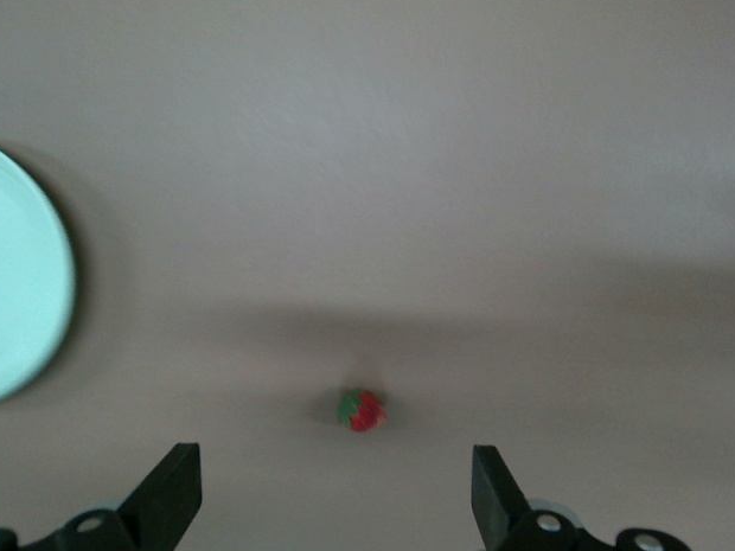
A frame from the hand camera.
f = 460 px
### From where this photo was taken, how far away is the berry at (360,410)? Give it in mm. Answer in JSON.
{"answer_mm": 330}

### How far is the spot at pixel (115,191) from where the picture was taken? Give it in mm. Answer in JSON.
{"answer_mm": 324}

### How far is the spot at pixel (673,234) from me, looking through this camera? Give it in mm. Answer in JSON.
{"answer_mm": 353}

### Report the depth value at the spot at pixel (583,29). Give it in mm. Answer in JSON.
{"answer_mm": 331}

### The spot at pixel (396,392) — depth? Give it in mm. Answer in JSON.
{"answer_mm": 354}

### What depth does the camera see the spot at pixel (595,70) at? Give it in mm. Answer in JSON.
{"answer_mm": 335}

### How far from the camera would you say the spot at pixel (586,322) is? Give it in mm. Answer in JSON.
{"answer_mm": 357}

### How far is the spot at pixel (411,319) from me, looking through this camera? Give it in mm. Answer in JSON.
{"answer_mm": 348}

